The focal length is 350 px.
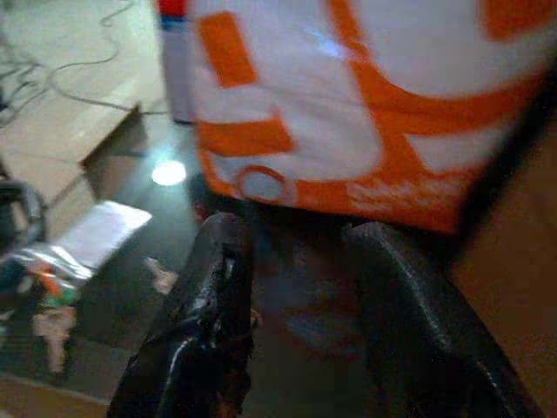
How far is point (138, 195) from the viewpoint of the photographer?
41.8cm

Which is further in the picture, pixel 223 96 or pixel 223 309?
pixel 223 96

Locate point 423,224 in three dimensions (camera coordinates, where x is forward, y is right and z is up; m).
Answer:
(0.325, 0.135, -0.018)

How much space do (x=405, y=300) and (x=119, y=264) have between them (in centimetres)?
32.9

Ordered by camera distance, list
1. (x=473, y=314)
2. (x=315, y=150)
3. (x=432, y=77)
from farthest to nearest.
(x=315, y=150)
(x=432, y=77)
(x=473, y=314)

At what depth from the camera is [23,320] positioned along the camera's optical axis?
0.988 feet

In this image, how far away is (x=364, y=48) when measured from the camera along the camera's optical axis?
235mm

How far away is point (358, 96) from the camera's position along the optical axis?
255 millimetres

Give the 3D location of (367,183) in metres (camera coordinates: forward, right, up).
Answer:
(0.304, 0.078, 0.019)

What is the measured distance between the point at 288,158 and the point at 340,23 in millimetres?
120

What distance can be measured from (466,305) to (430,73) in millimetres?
207

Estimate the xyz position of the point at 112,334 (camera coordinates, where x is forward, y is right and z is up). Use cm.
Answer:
(28.6, -13.5, -10.6)

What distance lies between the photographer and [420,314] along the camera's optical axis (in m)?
0.06

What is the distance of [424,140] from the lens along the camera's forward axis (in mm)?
263

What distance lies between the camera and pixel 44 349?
0.921 feet

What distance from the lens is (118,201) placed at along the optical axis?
409mm

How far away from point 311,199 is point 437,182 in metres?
0.11

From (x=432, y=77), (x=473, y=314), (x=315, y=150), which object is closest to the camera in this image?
(x=473, y=314)

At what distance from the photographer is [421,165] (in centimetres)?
27.8

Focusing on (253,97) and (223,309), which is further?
(253,97)

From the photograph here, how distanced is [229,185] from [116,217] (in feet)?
0.43

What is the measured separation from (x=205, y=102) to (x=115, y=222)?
0.17 meters
